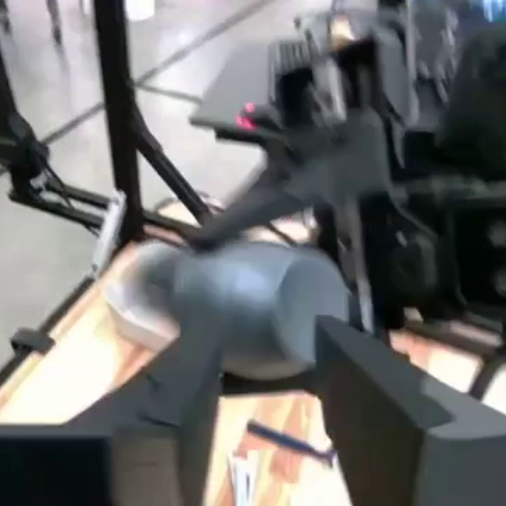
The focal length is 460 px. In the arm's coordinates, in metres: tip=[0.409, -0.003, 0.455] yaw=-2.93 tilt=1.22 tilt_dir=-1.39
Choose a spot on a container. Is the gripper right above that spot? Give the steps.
Container: at (239, 304)
Spot straight below the gripper: (259, 377)
Error right in the image ≈ -0.007 m
Error up in the image ≈ 0.016 m
Image right, in the arm's axes = (cos(yaw), sin(yaw)) = (cos(-2.93), sin(-2.93)) = (-0.978, -0.210)
Image up, in the arm's axes = (-sin(yaw), cos(yaw)) = (0.210, -0.978)
Move = error right × image right + error up × image up = -0.007 × (-0.978, -0.210) + 0.016 × (0.210, -0.978) = (0.010, -0.014) m
Target = tip + move = (0.409, -0.003) + (0.010, -0.014) = (0.419, -0.017) m
Length of the move = √(0.010² + (-0.014)²) = 0.017 m
Lined up (within 0.02 m)? 0.017 < 0.02, so yes
